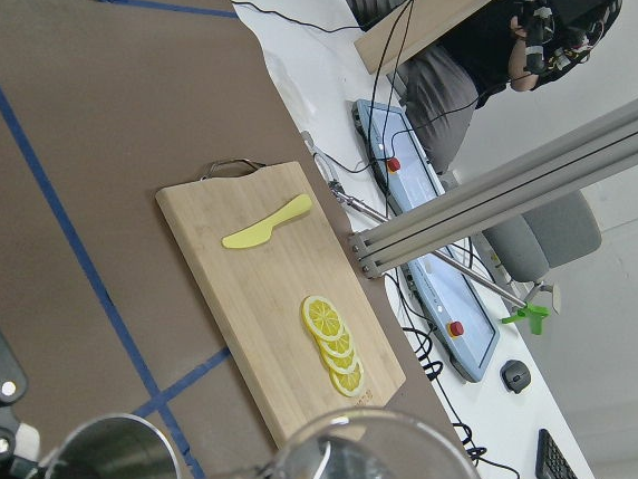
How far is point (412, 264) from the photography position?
1.023m

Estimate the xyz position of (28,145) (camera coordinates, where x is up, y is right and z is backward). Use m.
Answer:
(0.079, -0.246, -0.437)

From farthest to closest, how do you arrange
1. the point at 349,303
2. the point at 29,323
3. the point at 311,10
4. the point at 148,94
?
the point at 311,10
the point at 349,303
the point at 148,94
the point at 29,323

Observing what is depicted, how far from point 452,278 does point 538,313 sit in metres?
0.275

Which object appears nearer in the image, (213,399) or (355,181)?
(213,399)

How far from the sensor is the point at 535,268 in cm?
229.8

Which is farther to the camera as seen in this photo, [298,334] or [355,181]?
[355,181]

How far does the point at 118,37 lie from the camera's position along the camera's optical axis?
56.5 centimetres

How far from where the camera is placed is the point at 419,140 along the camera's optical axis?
143.7cm

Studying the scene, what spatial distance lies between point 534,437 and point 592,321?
4.936ft

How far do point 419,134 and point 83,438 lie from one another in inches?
53.78

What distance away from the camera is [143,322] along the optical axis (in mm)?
453

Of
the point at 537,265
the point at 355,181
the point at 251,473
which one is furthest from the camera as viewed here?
the point at 537,265

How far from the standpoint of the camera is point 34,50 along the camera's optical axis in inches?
18.85

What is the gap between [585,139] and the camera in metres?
0.556

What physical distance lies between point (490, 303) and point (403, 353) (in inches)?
25.13

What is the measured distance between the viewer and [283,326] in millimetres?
556

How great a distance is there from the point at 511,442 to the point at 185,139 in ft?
3.126

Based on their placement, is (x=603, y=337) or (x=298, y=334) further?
(x=603, y=337)

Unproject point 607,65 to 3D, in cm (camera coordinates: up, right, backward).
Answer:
(73.1, 121.0, -216.1)

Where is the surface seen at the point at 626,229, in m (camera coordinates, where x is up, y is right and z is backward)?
(0.045, 1.373, -2.298)

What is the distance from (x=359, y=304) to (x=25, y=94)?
1.437 feet

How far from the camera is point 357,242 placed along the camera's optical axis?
28.63 inches
